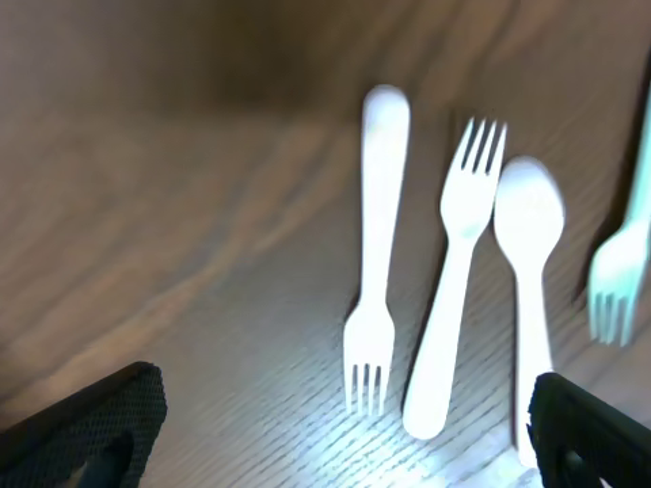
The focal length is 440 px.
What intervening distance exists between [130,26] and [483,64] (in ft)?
0.582

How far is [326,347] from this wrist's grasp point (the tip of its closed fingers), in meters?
0.138

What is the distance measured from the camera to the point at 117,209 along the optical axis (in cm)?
23.2

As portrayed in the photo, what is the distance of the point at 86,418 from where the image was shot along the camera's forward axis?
7.2cm

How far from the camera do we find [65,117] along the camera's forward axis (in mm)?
229

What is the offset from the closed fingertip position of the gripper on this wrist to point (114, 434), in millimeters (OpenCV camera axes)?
(-41, -1, -15)

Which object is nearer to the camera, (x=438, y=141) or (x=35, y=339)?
(x=438, y=141)

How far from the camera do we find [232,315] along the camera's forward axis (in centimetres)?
23.3

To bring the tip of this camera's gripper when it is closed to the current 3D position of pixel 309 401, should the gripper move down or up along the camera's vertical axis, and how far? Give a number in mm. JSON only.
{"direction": "down", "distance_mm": 50}

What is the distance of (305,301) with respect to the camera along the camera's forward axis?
0.230 m

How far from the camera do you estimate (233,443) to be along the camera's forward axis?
0.785 ft

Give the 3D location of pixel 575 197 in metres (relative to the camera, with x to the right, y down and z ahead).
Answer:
(0.127, -0.024, 0.216)

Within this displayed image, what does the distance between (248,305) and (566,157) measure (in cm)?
17.8

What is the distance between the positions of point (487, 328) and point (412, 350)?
4.0 cm

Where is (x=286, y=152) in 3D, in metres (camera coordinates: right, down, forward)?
(-0.019, -0.046, 0.224)

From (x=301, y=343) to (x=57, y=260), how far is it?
0.136 meters

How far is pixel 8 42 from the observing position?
22.8cm

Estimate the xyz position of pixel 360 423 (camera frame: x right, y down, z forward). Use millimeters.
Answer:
(19, 96, 234)

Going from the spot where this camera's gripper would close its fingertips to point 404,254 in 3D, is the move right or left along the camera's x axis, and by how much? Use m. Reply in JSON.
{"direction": "right", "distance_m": 0.037}

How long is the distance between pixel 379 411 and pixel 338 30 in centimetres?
19.7

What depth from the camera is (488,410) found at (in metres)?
0.229

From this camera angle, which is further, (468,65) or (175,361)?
(175,361)

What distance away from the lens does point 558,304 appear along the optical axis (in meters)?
0.222

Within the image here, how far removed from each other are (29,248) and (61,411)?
19.9 centimetres

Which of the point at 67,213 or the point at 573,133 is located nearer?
the point at 573,133
